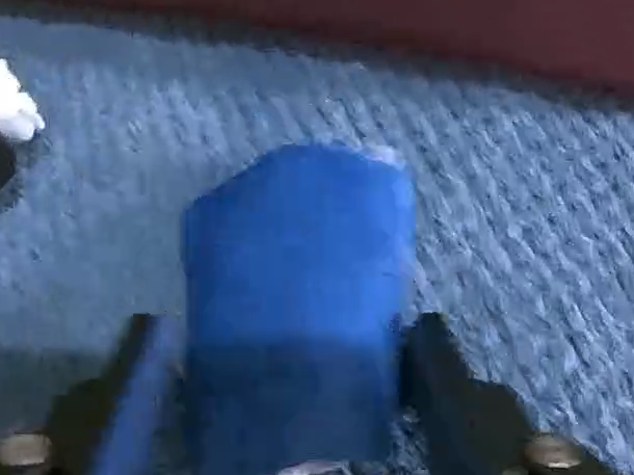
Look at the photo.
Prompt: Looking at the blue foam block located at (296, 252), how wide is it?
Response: 2 in

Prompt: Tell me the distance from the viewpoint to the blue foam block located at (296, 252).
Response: 5 in

